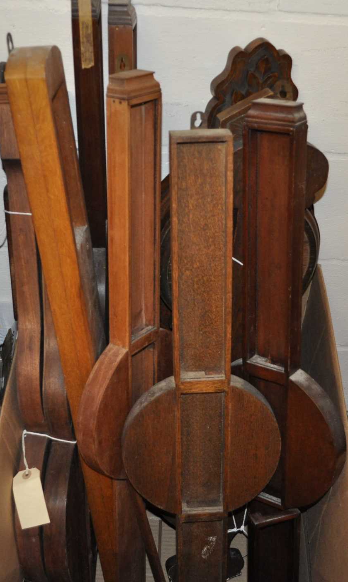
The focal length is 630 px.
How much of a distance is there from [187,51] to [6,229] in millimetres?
447

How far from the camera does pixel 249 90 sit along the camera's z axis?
1.05m

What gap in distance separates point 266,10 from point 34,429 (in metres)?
0.81

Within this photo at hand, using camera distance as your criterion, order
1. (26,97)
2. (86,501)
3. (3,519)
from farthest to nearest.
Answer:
1. (86,501)
2. (3,519)
3. (26,97)

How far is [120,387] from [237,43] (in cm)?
64

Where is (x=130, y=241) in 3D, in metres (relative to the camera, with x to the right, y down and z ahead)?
(-0.05, -0.06, 0.78)

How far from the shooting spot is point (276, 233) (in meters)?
0.81

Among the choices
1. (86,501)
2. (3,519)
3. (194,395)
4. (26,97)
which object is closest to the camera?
(26,97)

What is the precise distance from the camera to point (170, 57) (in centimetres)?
111

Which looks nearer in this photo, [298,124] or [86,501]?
[298,124]

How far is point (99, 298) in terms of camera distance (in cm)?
106

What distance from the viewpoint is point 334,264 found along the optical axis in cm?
132

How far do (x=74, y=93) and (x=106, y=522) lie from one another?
732 millimetres

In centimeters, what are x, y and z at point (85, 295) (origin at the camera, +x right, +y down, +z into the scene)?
(-12, 1, 85)

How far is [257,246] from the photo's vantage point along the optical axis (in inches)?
32.7

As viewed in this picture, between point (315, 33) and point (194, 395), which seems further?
point (315, 33)

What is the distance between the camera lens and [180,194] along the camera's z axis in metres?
0.72

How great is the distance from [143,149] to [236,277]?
33cm

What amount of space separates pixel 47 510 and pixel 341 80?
890 mm

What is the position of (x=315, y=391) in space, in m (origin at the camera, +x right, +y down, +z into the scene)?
(0.20, 0.14, 0.88)

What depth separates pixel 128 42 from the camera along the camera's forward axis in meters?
0.96

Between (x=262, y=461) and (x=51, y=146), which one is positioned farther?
(x=262, y=461)

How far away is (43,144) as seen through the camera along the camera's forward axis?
2.31ft
